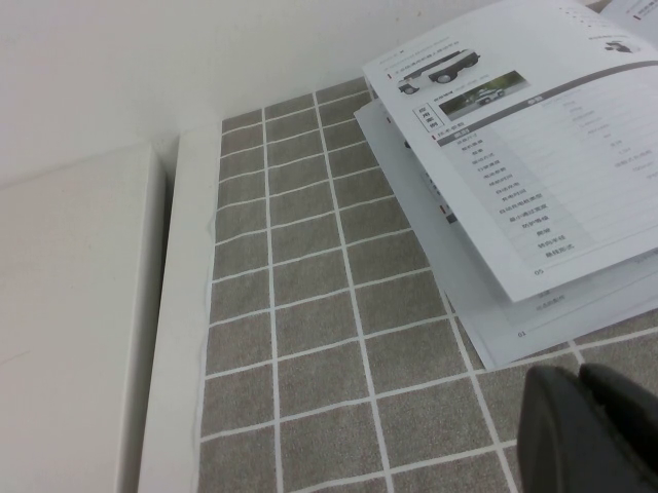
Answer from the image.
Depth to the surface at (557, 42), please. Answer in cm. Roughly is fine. I'd say 45 cm.
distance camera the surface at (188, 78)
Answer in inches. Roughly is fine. Around 21 in.
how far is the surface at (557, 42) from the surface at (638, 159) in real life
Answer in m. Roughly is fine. My estimate is 0.14 m.
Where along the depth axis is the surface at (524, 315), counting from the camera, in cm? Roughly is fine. Looks like 32 cm.
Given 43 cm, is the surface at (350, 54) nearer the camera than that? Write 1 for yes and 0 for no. 0
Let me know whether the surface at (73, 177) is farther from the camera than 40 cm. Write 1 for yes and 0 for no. 1
